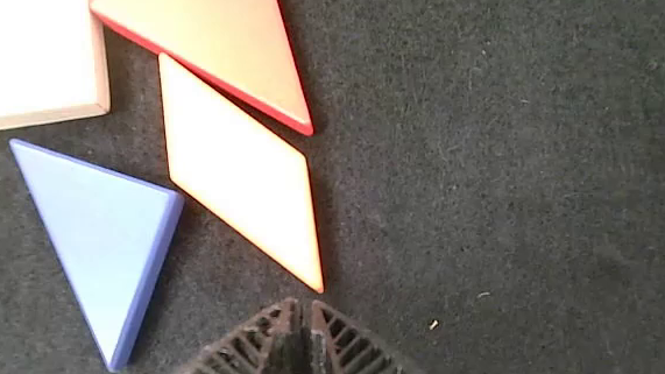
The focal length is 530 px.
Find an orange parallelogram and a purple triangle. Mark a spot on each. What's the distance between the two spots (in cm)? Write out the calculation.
Orange parallelogram: at (238, 171), depth ~ 13.1 cm
Purple triangle: at (105, 233), depth ~ 13.2 cm
Gap across the image ~ 3.6 cm
Depth gap = 13.2 - 13.1 = 0.1 cm
Distance = sqrt(gap across the image**2 + depth gap**2) = sqrt(3.6**2 + 0.1**2) = 3.6 cm
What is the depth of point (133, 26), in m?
0.141
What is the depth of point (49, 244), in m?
0.140
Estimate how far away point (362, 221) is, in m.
0.137
